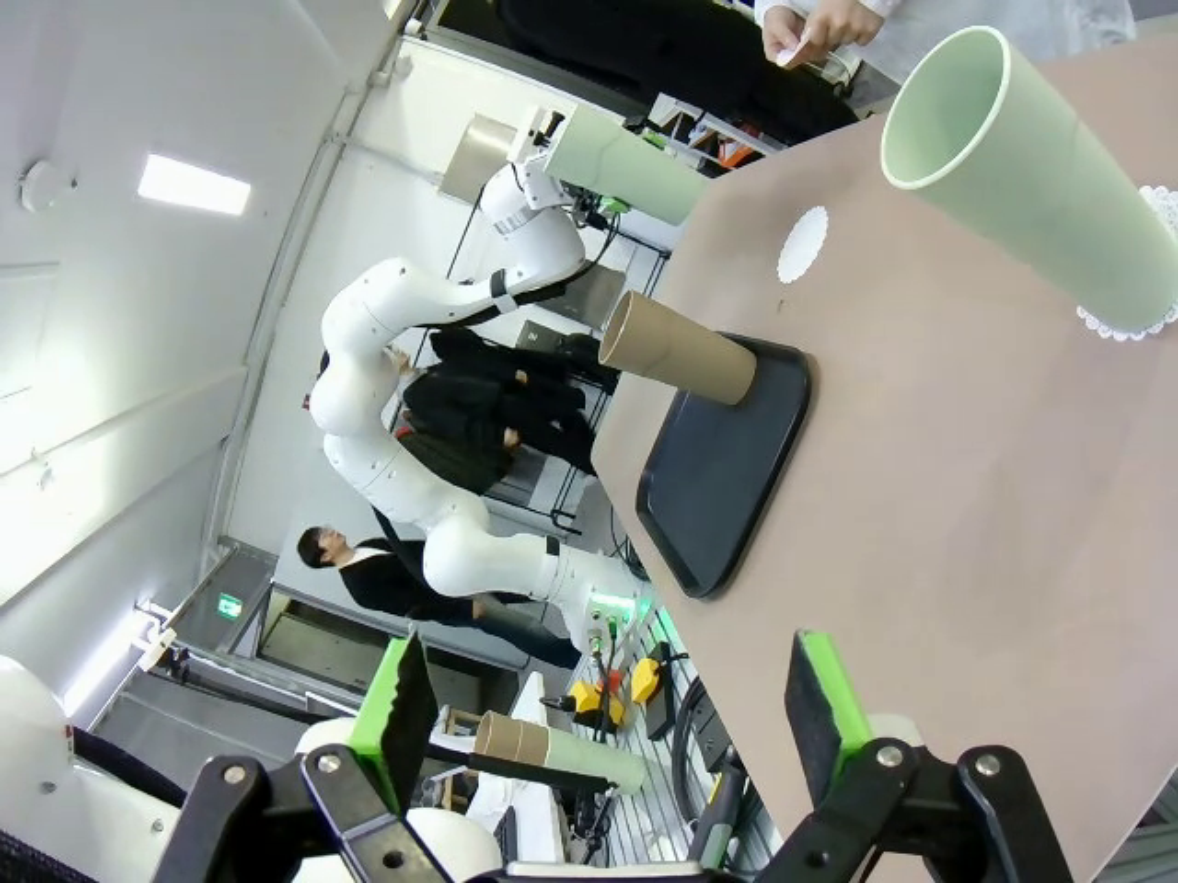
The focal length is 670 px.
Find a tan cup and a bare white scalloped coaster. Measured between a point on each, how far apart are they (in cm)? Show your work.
Tan cup: pixel (652, 341), depth: about 65.5 cm
Bare white scalloped coaster: pixel (803, 243), depth: about 69.2 cm
Offset across the image: about 21.3 cm
Depth offset = 69.2 - 65.5 = 3.7 cm
Straight-line distance = sqrt(offset across the image^2 + depth offset^2) = sqrt(21.3^2 + 3.7^2) = 21.6 cm
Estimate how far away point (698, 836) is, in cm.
65.3
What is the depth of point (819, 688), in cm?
11.0
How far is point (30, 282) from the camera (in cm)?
155.0
